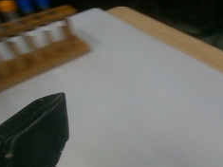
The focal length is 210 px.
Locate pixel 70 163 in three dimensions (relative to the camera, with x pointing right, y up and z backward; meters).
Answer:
(-0.052, -0.106, -0.280)

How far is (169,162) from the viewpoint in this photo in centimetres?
25.8

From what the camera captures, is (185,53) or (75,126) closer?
(75,126)

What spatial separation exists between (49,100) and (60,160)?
0.743ft

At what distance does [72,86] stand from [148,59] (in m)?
0.16

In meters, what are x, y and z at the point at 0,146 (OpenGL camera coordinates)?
(-0.029, -0.017, -0.060)

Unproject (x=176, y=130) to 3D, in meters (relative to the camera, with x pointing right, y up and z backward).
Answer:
(0.095, -0.070, -0.292)

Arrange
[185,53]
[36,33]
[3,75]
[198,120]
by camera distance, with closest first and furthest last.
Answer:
[198,120], [3,75], [185,53], [36,33]

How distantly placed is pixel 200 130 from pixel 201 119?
0.02 meters

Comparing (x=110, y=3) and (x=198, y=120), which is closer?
(x=198, y=120)

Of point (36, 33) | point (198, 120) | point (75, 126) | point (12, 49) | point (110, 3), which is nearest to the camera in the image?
point (198, 120)

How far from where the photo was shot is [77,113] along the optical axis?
1.129 feet

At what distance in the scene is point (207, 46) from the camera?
0.47 metres

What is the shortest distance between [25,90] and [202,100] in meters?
0.31

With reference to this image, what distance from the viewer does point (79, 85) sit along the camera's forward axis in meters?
0.39

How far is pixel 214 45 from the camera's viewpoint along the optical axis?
1.50 meters

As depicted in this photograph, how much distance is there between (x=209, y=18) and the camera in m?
1.46

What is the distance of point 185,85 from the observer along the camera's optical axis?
1.173 ft

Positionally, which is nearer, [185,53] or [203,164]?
[203,164]

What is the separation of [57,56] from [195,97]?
285 millimetres

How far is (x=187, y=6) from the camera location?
58.19 inches

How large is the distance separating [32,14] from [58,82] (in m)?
0.14

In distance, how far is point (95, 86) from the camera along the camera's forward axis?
385mm
